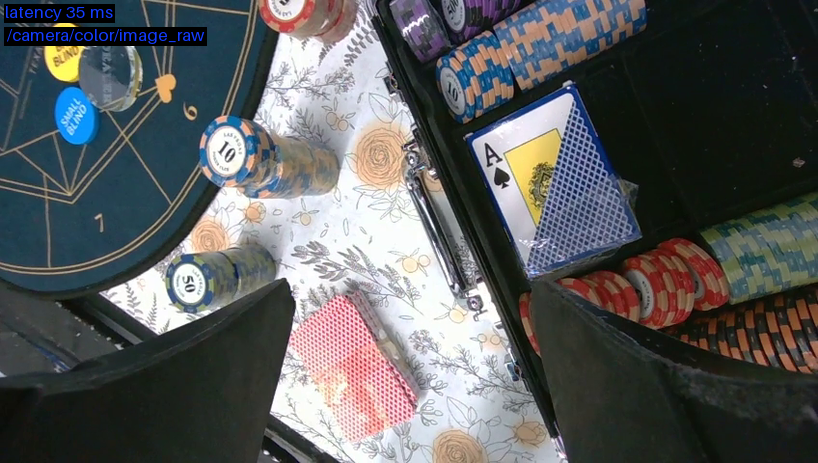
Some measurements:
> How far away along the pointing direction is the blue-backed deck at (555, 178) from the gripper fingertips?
9.1 cm
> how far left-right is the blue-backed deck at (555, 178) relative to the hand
right 7.9 cm
